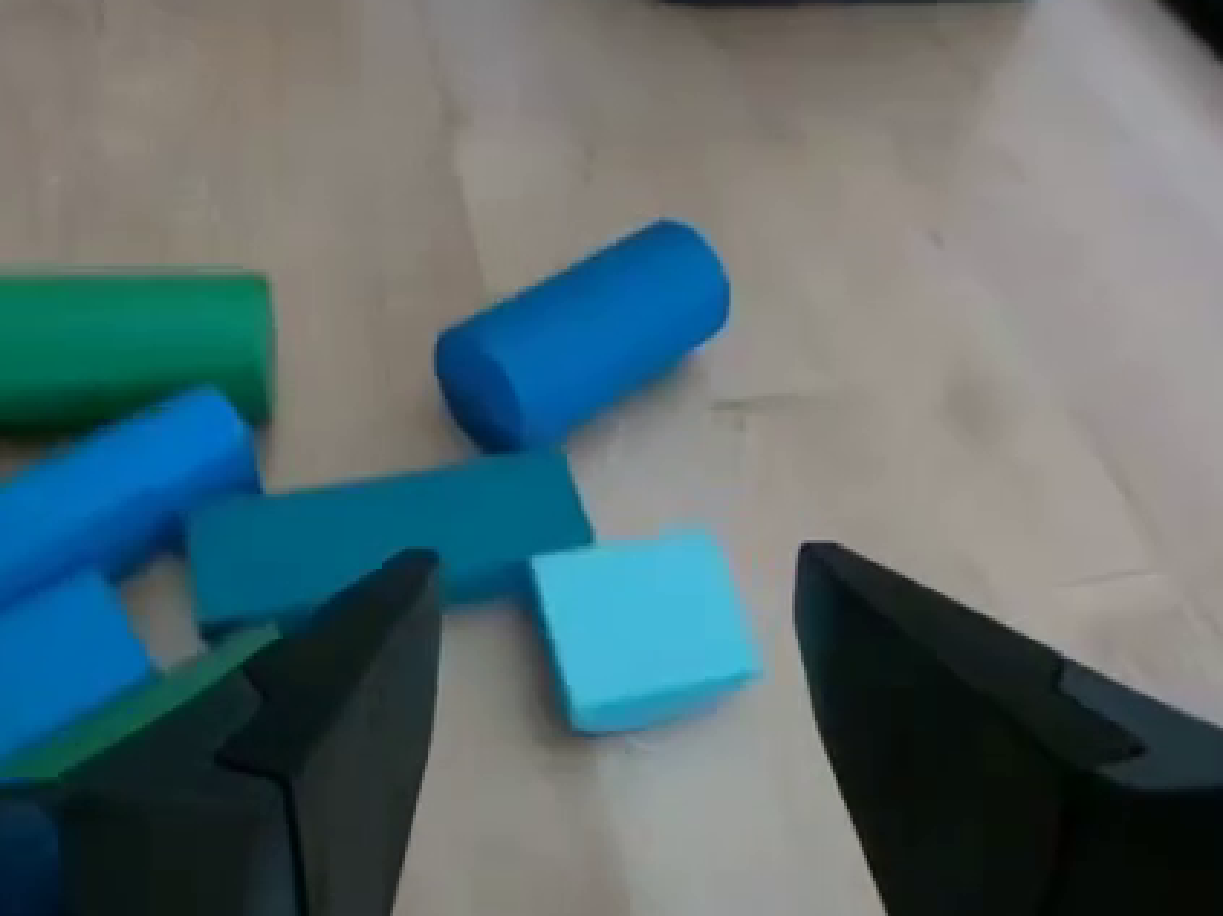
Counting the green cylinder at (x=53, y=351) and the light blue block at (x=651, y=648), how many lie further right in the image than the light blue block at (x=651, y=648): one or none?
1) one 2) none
2) none
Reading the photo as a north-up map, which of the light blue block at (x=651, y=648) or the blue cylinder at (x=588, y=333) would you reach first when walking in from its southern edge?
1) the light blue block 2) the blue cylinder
1) the light blue block
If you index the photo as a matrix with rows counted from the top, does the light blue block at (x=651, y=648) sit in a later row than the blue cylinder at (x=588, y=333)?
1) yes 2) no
1) yes
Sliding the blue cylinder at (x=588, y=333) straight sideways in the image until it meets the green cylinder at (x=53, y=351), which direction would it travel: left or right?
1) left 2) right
1) left
